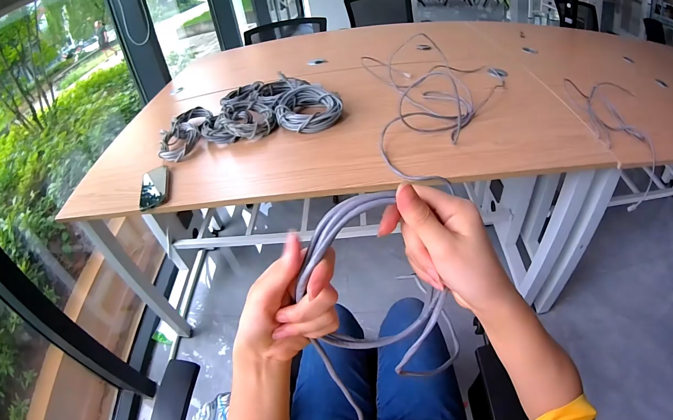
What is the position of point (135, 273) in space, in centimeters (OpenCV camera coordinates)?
(-66.9, 21.7, 98.0)

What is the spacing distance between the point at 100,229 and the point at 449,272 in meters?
0.959

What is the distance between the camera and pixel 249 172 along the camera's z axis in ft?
2.297

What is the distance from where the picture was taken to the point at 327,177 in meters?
0.645

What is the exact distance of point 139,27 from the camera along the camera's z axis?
3.765ft

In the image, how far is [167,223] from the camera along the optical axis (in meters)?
1.151

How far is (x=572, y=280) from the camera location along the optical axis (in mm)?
1071

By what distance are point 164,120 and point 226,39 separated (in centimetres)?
153.0

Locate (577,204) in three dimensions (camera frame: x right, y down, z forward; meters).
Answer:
(0.623, -0.008, 0.720)

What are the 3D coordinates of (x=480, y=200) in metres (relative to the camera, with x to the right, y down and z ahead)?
(0.645, -0.041, 1.435)

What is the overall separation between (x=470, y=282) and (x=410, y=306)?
46.7cm

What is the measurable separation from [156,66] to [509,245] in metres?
1.693

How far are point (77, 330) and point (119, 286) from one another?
1.797ft

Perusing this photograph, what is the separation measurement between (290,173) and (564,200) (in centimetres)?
67.3

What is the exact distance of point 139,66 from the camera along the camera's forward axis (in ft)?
4.119

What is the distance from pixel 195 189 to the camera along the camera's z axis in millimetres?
687

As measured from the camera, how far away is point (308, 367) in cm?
59.6

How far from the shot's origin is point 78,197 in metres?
0.730
